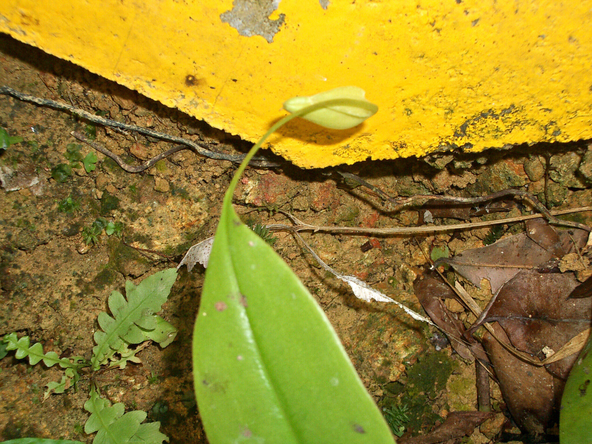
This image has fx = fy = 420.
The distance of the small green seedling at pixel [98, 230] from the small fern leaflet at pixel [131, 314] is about 3.7 centimetres.
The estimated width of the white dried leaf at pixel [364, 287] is 0.7 centimetres.
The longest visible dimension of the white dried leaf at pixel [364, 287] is 7.2 centimetres.
